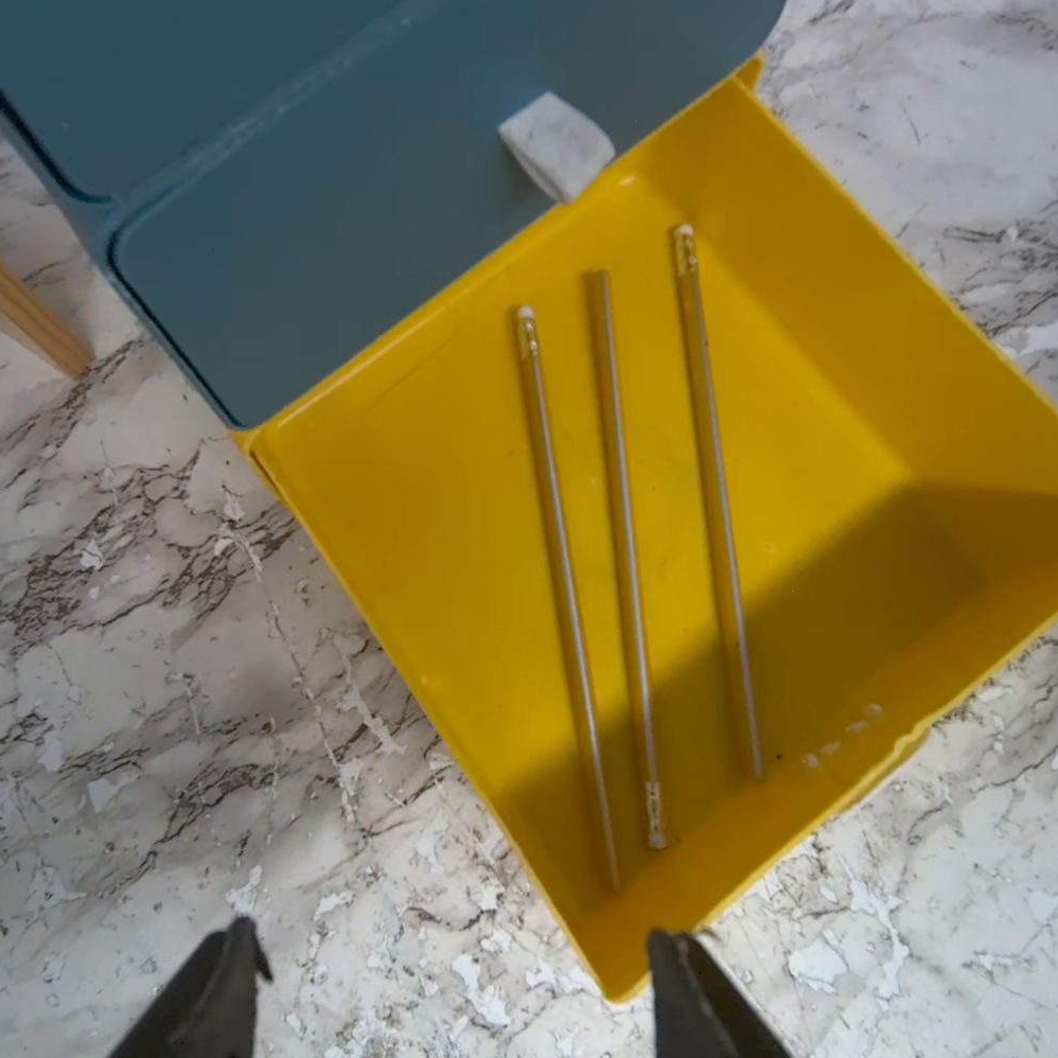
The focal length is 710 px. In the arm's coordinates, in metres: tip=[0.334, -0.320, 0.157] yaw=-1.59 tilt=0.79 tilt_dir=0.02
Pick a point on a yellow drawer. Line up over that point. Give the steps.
Yellow drawer: pixel (933, 513)
Where the gripper would land: (461, 878)
Error right in the image ≈ 0.164 m
Error up in the image ≈ 0.110 m
Image right, in the arm's axes = (cos(yaw), sin(yaw)) = (cos(-1.59), sin(-1.59)) = (-0.019, -1.000)
Image up, in the arm's axes = (-sin(yaw), cos(yaw)) = (1.000, -0.019)
Move = error right × image right + error up × image up = 0.164 × (-0.019, -1.000) + 0.110 × (1.000, -0.019) = (0.107, -0.166) m
Goal = tip + move = (0.334, -0.320) + (0.107, -0.166) = (0.441, -0.486) m
Length of the move = √(0.107² + (-0.166)²) = 0.197 m
Already lined up (within 0.02 m)? 0.197 ≥ 0.02, so no
